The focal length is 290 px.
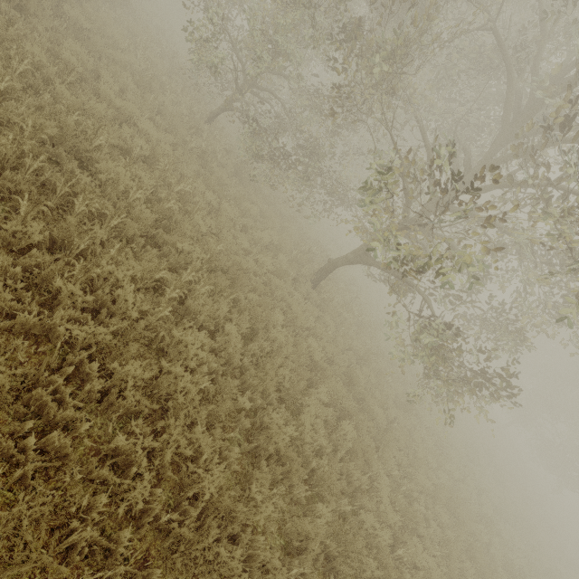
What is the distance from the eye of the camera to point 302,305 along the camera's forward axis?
9508 mm

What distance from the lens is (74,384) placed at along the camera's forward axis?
3535 millimetres

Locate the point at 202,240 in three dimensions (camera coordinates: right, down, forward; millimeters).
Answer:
(-2156, -1217, 7148)

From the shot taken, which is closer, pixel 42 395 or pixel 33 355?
pixel 42 395

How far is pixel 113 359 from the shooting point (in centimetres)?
382

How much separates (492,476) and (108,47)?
2531 centimetres

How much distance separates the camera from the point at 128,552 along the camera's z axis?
3.04 m

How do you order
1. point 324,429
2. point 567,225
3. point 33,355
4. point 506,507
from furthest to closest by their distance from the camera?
point 506,507 → point 324,429 → point 567,225 → point 33,355

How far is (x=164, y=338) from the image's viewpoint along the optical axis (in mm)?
4758

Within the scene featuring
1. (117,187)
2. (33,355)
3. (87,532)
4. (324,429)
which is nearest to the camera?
(87,532)

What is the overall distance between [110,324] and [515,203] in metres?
8.33

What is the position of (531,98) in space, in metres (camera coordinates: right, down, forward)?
(6.83, -5.40, 8.17)

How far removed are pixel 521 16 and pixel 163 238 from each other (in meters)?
13.8

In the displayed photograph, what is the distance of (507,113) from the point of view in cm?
822

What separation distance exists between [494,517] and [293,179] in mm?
15623

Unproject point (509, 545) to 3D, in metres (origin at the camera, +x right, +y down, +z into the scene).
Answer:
(8.49, 9.88, 11.16)

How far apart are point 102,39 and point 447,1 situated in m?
10.7

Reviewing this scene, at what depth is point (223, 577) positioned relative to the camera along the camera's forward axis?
11.7ft

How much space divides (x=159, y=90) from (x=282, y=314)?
9767 millimetres

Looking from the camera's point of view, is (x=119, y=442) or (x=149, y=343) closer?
(x=119, y=442)

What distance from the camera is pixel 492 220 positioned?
178 inches

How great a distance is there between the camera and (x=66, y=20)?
337 inches

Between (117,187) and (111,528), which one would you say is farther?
(117,187)
